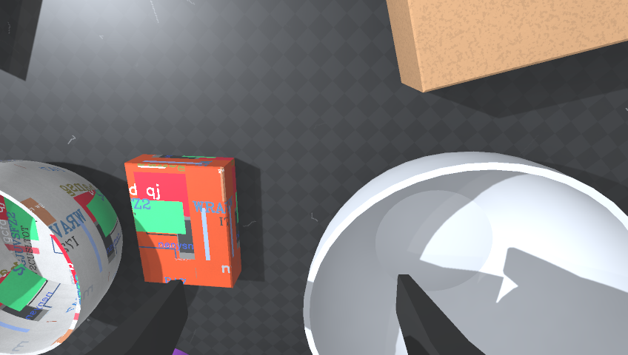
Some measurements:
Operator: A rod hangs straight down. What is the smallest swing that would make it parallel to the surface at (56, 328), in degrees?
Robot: 4
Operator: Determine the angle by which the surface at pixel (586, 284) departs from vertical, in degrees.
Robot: 21
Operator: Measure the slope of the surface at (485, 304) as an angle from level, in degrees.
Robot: 47
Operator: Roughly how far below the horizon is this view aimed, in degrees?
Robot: 70
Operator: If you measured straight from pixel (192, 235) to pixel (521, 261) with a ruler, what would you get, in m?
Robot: 0.187
